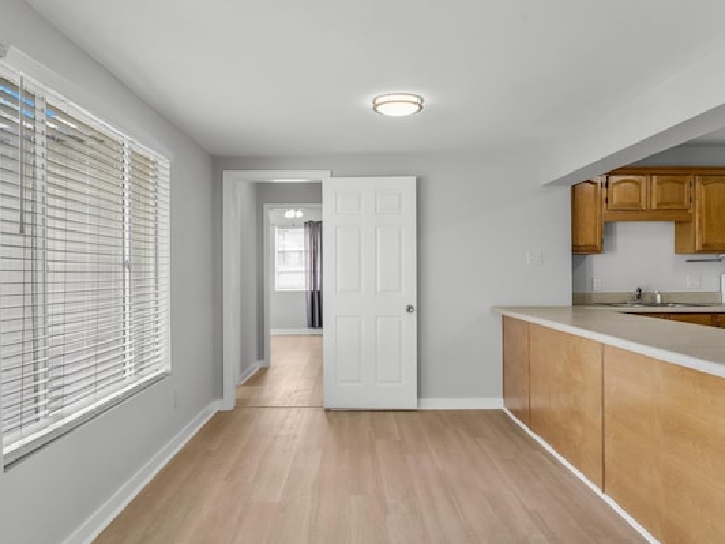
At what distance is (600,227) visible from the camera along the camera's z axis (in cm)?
447

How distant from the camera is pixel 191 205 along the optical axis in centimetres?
379

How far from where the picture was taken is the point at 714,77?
89.1 inches

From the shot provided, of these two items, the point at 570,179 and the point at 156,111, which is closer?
the point at 156,111

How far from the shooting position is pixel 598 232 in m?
4.47

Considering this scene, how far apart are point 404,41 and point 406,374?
2.83 meters

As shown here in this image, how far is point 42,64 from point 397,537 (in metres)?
2.51

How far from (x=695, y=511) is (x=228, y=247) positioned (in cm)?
371

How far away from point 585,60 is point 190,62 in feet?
6.31

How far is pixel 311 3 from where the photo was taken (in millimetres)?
1866

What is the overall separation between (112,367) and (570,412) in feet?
8.61

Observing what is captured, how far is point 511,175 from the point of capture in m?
4.34

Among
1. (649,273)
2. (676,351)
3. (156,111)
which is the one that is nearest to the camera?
(676,351)

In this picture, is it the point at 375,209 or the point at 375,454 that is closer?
the point at 375,454

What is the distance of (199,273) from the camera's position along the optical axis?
4006 millimetres

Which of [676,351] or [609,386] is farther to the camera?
[609,386]

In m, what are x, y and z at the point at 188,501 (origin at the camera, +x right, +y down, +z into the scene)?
(-0.92, 1.22, 2.62)

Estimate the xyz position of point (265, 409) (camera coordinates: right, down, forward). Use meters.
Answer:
(-0.86, 1.22, 4.36)

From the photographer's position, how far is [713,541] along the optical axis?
181 cm

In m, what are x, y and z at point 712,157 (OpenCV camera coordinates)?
(3.36, -1.10, 4.70)

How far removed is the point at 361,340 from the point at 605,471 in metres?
2.20

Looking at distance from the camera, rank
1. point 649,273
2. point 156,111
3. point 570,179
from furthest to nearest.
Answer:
point 649,273, point 570,179, point 156,111

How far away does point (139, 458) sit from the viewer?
111 inches
